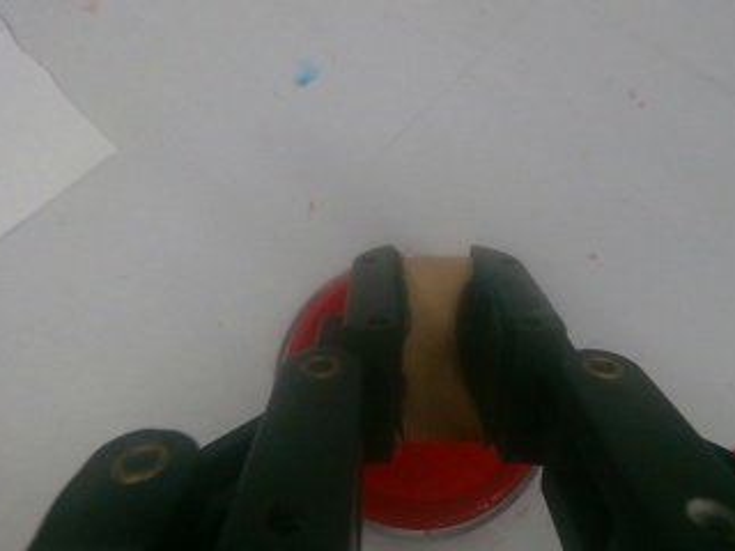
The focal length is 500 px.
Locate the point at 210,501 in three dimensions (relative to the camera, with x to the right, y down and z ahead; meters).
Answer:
(-0.020, 0.029, 0.064)

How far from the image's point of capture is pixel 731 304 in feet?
0.555

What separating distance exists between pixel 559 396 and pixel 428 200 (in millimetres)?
117

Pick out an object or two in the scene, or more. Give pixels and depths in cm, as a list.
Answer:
- tan wooden stamp handle [435, 334]: 9.7 cm

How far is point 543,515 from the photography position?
14.0 cm

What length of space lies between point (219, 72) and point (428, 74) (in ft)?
0.273

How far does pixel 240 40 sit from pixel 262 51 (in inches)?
0.44

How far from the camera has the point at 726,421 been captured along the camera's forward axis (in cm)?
15.3

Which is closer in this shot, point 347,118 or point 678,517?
point 678,517

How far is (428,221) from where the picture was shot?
17.6cm

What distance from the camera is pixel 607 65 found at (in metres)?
0.210

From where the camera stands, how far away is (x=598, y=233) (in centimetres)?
17.8

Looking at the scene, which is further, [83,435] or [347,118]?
[347,118]

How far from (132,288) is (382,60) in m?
0.130

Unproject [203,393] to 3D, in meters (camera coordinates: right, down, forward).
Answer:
(-0.049, 0.035, 0.150)

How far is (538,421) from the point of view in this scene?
0.260 ft

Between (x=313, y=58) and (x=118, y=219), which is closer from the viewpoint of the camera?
(x=118, y=219)

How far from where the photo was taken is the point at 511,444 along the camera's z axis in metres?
0.081
